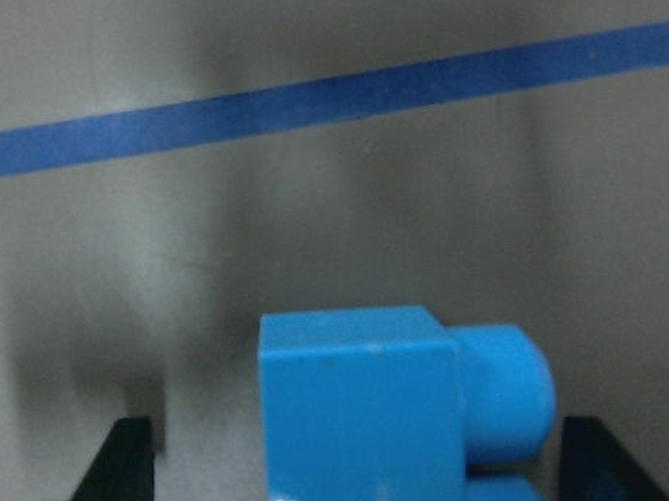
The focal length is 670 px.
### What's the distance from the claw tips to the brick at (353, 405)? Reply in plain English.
The separation between the fingertips and the brick at (353, 405) measures 4.1 cm.

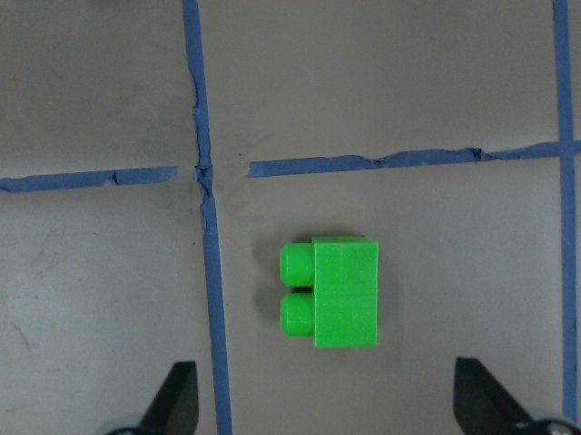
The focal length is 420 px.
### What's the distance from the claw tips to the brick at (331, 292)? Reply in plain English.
The separation between the fingertips and the brick at (331, 292) measures 8.7 cm.

